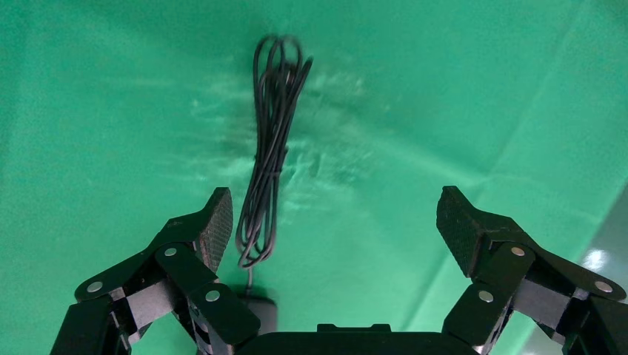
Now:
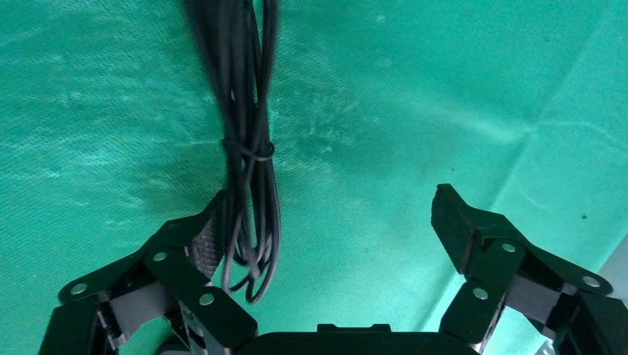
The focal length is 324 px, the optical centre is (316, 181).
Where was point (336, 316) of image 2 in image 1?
[350, 310]
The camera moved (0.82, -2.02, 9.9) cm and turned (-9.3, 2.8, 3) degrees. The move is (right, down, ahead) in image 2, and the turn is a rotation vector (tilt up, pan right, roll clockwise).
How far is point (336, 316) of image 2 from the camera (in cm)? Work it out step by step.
Match in image 1: (350, 310)
Lens distortion: small
Without the rotation = (350, 310) rotated by (9.3, -2.8, -3) degrees = (338, 250)
Parallax in y = 250 − 316 = -66 px
Pixels from centre = 250 − 181 = 69 px
Depth = (focal length × move down − pixels from centre × move ahead) / parallax = (324 × (-2.02) − 69 × 9.9) / (-66) = (-654.48 − 683.1) / (-66) = -1337.58 / (-66) = 20.3 cm
